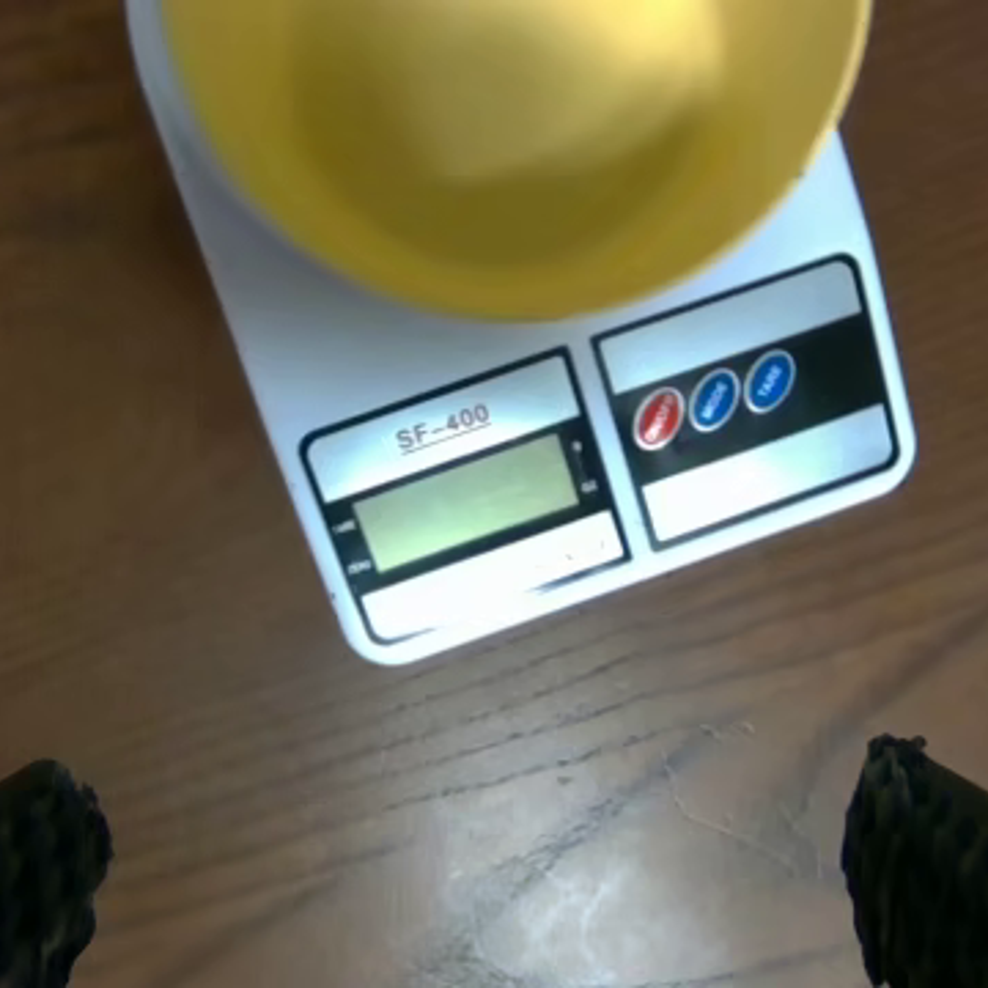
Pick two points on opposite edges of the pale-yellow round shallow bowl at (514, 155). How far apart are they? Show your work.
True size ≈ 9.9 cm
Edge pixels: (215, 160), (810, 160)
Size in the image = 810 - 215 = 595 px
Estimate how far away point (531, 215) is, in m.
0.190
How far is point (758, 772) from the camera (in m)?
0.244
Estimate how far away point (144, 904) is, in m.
0.236
